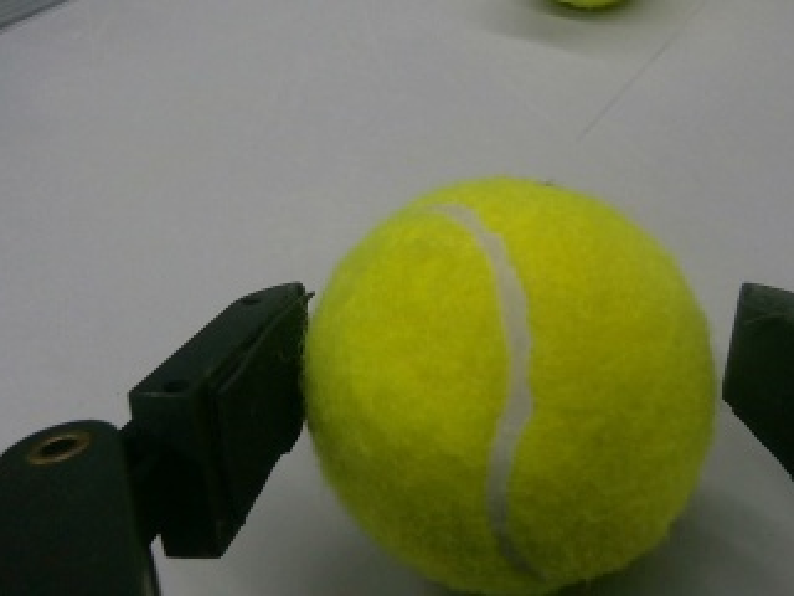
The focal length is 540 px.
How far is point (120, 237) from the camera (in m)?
0.178
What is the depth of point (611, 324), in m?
0.060
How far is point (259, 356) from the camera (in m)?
0.074
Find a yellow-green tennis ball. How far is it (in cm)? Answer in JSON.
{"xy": [509, 368], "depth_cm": 5.8}
